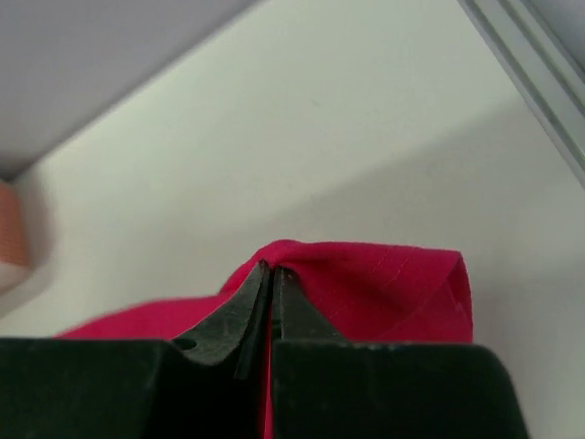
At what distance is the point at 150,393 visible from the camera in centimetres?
3.1

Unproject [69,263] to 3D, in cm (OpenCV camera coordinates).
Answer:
(-37.2, 7.3, 65.9)

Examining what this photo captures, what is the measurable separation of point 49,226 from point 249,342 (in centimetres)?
74.5

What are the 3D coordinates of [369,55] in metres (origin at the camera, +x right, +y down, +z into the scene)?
(0.099, -0.211, 0.513)

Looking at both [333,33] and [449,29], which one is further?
[333,33]

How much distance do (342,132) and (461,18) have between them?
192 mm

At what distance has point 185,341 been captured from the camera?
7.5cm

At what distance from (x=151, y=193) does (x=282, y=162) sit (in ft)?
0.731

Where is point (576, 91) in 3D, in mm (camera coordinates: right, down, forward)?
(301, -136, 423)

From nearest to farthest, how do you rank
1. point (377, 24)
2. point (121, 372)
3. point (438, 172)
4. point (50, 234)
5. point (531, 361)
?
point (121, 372)
point (531, 361)
point (438, 172)
point (377, 24)
point (50, 234)

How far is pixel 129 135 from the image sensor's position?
0.651 m

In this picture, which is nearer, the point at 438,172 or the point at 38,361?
the point at 38,361

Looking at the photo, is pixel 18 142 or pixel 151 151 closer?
pixel 151 151

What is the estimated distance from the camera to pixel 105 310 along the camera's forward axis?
61.5cm

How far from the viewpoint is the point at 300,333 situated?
0.081m

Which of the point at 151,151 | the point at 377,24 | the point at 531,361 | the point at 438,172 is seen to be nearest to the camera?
the point at 531,361

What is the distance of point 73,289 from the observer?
2.124 feet

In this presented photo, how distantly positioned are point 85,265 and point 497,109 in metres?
0.633

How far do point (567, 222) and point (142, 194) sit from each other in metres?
0.559

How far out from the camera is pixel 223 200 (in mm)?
564

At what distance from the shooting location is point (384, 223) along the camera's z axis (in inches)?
18.66

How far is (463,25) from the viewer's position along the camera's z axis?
1.553 ft
